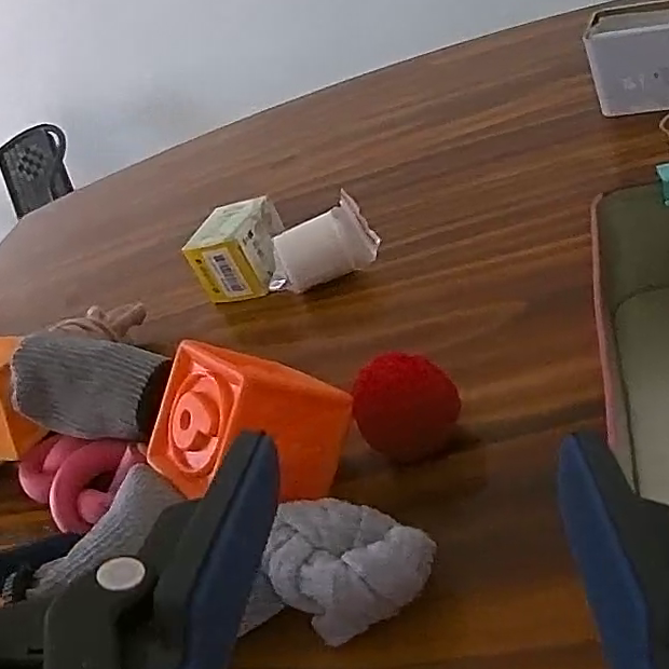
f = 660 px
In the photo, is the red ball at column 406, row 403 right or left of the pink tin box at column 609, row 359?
Left.
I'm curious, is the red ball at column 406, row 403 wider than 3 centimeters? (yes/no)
Yes.
